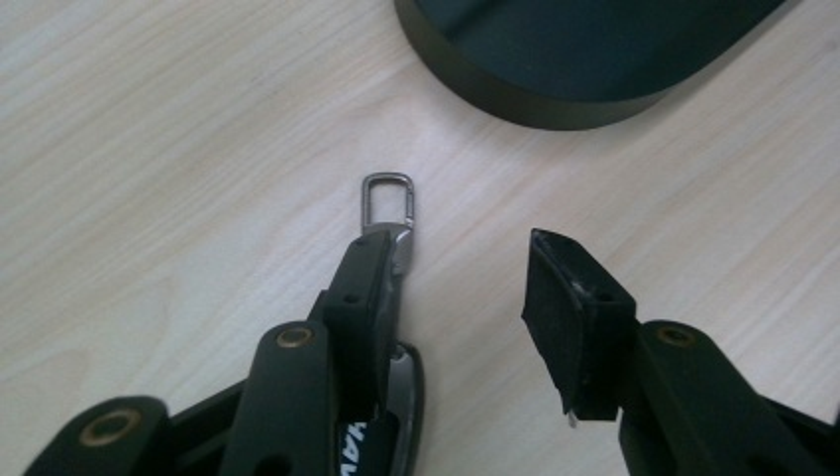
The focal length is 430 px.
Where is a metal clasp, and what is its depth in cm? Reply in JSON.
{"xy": [401, 181], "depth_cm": 17.8}
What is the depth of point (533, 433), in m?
0.17
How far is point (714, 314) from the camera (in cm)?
17.9
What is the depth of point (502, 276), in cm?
17.8
